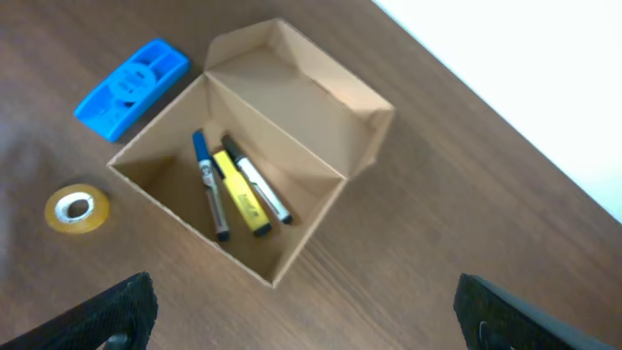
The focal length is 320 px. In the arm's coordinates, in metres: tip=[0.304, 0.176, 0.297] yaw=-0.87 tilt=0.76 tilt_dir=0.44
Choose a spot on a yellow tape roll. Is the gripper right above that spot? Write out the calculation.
Yellow tape roll: at (81, 193)
Where the gripper would land: (248, 274)
Offset right in the image: about -0.193 m
Offset up in the image: about 0.084 m
Image right, in the arm's axes = (cos(yaw), sin(yaw)) = (cos(-0.87), sin(-0.87)) = (0.645, -0.764)
Image up, in the arm's axes = (-sin(yaw), cos(yaw)) = (0.764, 0.645)
Move = offset right * image right + offset up * image up = -0.193 * (0.645, -0.764) + 0.084 * (0.764, 0.645) = (-0.060, 0.202) m
New position = tip + move = (0.304, 0.176) + (-0.060, 0.202) = (0.244, 0.378) m
Length of the move = sqrt((-0.060)^2 + 0.202^2) = 0.211 m
Lined up (within 0.02 m)? 0.211 >= 0.02, so no
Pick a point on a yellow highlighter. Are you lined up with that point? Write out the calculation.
Yellow highlighter: at (245, 199)
Where the gripper would land: (248, 274)
Offset right in the image: about -0.011 m
Offset up in the image: about 0.089 m
Image right, in the arm's axes = (cos(yaw), sin(yaw)) = (cos(-0.87), sin(-0.87)) = (0.645, -0.764)
Image up, in the arm's axes = (-sin(yaw), cos(yaw)) = (0.764, 0.645)
Move = offset right * image right + offset up * image up = -0.011 * (0.645, -0.764) + 0.089 * (0.764, 0.645) = (0.061, 0.066) m
New position = tip + move = (0.304, 0.176) + (0.061, 0.066) = (0.365, 0.242) m
Length of the move = sqrt(0.061^2 + 0.066^2) = 0.090 m
Lined up (within 0.02 m)? 0.090 >= 0.02, so no
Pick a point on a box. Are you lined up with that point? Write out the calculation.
Box: at (273, 93)
Where the gripper would land: (248, 274)
Offset right in the image: about 0.011 m
Offset up in the image: about 0.202 m
Image right, in the arm's axes = (cos(yaw), sin(yaw)) = (cos(-0.87), sin(-0.87)) = (0.645, -0.764)
Image up, in the arm's axes = (-sin(yaw), cos(yaw)) = (0.764, 0.645)
Move = offset right * image right + offset up * image up = 0.011 * (0.645, -0.764) + 0.202 * (0.764, 0.645) = (0.161, 0.122) m
New position = tip + move = (0.304, 0.176) + (0.161, 0.122) = (0.465, 0.298) m
Length of the move = sqrt(0.161^2 + 0.122^2) = 0.202 m
Lined up (within 0.02 m)? 0.202 >= 0.02, so no
